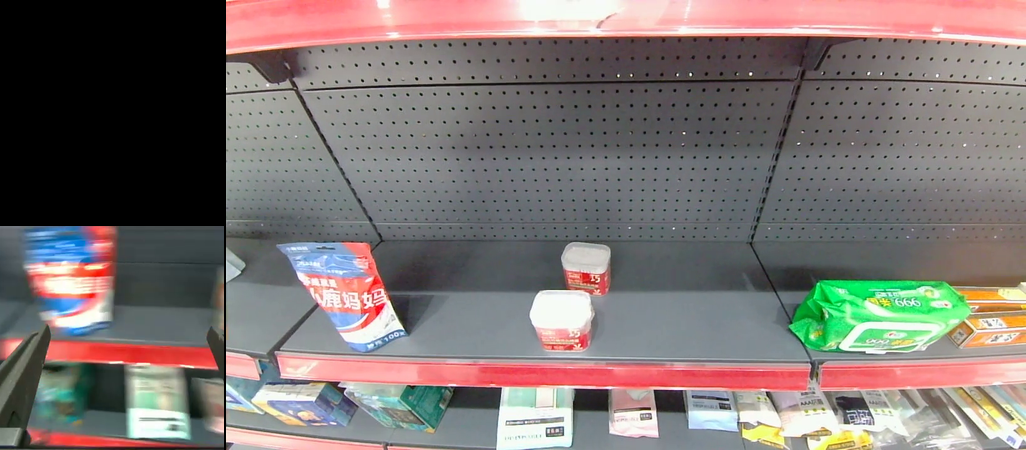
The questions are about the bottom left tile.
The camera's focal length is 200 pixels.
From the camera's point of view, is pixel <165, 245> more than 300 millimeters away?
Yes
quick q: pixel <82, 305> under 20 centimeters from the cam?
No
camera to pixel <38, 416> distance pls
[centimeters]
69.1 centimeters
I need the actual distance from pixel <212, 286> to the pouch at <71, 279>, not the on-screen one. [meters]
0.398 meters
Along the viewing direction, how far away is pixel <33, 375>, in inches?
4.2 inches
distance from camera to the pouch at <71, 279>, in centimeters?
36.7 centimeters
